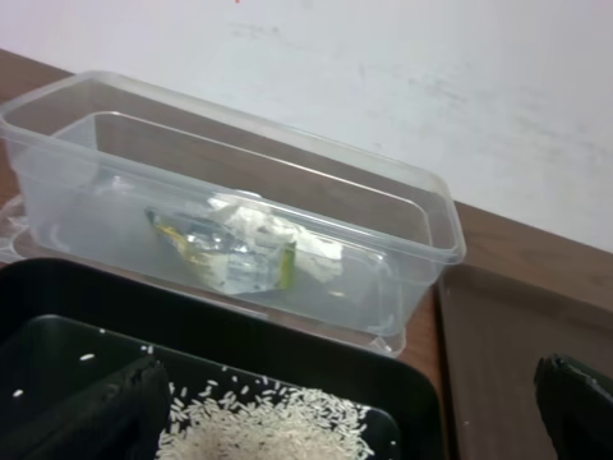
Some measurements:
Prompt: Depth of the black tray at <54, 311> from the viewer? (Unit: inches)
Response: approximately 10.4 inches

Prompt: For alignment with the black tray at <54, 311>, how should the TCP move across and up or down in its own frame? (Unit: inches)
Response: left 7.5 inches, down 3.5 inches

